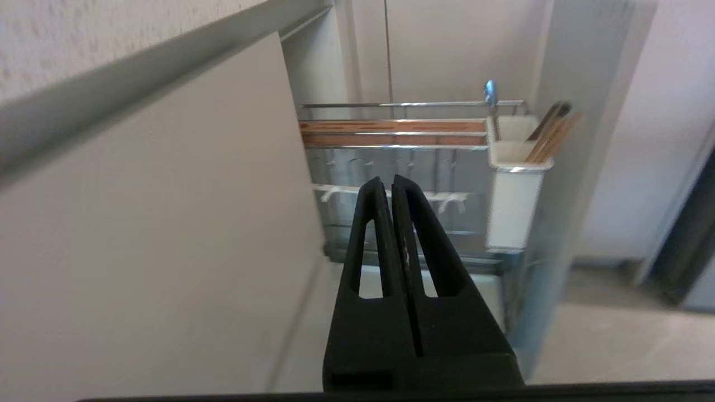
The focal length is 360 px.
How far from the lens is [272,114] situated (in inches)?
16.34

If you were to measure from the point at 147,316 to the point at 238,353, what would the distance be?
0.451ft

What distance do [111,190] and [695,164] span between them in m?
1.011

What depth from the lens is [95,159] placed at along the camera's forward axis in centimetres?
20.2

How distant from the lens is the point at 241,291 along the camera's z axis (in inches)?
14.27

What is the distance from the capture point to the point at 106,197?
0.211m

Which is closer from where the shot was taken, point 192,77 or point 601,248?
point 192,77

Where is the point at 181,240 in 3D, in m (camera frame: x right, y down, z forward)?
(-0.130, 0.026, 0.275)

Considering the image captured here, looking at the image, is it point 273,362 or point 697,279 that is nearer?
point 273,362

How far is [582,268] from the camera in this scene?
102.8 centimetres

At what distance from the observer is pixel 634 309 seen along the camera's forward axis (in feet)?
3.000

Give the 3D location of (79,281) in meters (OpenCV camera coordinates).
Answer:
(-0.150, 0.041, 0.199)

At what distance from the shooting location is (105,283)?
215 millimetres

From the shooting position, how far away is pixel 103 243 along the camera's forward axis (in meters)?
0.212

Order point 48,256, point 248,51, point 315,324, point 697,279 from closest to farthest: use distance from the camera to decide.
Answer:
point 48,256 < point 248,51 < point 315,324 < point 697,279

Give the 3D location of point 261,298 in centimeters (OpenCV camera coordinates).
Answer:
(-10.3, 10.3, 40.5)

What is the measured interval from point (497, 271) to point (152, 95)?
758 mm

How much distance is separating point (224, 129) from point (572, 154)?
0.426 metres

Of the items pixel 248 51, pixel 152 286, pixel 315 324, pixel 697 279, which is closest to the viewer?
pixel 152 286

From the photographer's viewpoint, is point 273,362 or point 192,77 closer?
point 192,77

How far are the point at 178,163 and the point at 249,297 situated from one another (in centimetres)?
17.0

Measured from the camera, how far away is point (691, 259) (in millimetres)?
829

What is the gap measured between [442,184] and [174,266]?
1.547ft
